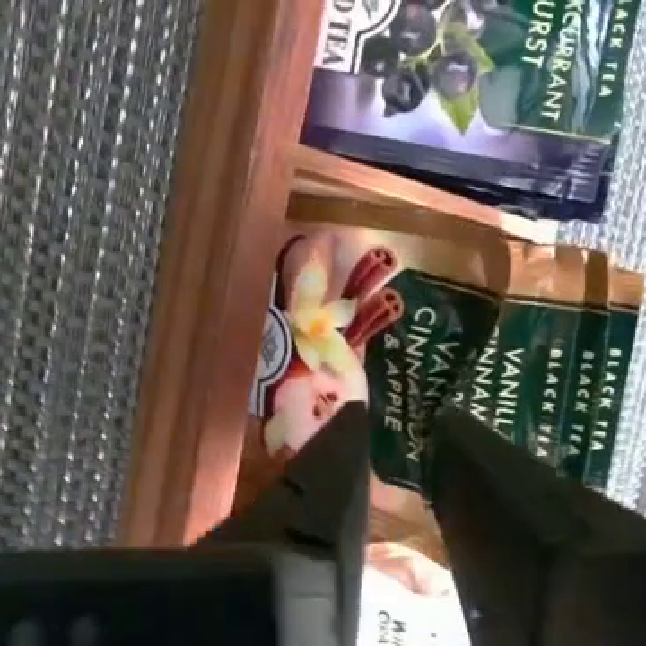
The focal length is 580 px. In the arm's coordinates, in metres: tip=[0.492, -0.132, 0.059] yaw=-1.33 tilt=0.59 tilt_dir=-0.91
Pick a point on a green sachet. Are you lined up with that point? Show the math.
Green sachet: at (440, 366)
Where the gripper would land: (344, 397)
Error right in the image ≈ 0.017 m
Error up in the image ≈ 0.007 m
Image right, in the arm's axes = (cos(yaw), sin(yaw)) = (cos(-1.33), sin(-1.33)) = (0.238, -0.971)
Image up, in the arm's axes = (-sin(yaw), cos(yaw)) = (0.971, 0.238)
Move = error right × image right + error up × image up = 0.017 × (0.238, -0.971) + 0.007 × (0.971, 0.238) = (0.011, -0.015) m
New position = tip + move = (0.492, -0.132) + (0.011, -0.015) = (0.503, -0.147) m
Distance to move = √(0.011² + (-0.015)²) = 0.019 m
Lined up (within 0.02 m)? 0.019 < 0.02, so yes
